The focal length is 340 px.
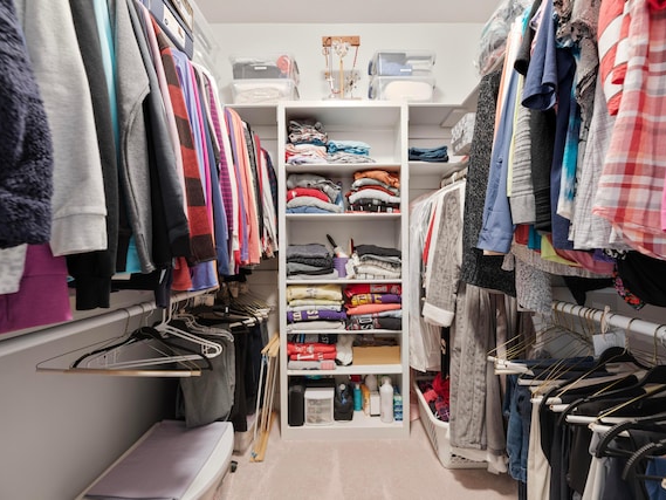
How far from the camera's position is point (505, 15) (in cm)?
137

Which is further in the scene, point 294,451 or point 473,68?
point 473,68

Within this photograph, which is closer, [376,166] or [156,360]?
[156,360]

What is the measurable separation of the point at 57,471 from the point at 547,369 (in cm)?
155

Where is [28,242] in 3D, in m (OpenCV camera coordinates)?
(-0.34, -0.01, 0.39)

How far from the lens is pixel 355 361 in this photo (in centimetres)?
206

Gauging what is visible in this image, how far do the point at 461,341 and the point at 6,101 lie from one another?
1515mm

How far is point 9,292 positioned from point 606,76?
0.95 meters

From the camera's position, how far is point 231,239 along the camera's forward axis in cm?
109

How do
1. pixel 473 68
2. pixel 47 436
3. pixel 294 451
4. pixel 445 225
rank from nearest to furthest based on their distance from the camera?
pixel 47 436 < pixel 445 225 < pixel 294 451 < pixel 473 68

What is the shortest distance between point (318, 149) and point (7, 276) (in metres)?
1.75

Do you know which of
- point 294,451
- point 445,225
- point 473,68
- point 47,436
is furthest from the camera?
point 473,68

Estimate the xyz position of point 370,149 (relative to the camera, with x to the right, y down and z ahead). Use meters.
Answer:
(0.26, -0.70, 2.32)

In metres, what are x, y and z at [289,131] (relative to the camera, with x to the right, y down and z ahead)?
(-0.27, -0.74, 2.13)

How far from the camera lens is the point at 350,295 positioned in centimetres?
207

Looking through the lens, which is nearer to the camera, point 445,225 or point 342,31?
point 445,225

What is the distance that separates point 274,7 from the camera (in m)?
2.19

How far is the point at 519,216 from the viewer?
837mm

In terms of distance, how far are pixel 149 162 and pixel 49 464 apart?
1.05m

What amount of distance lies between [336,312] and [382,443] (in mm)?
779

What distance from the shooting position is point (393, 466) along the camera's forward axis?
170cm

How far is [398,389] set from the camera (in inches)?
85.7

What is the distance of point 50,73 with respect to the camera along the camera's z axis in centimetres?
53
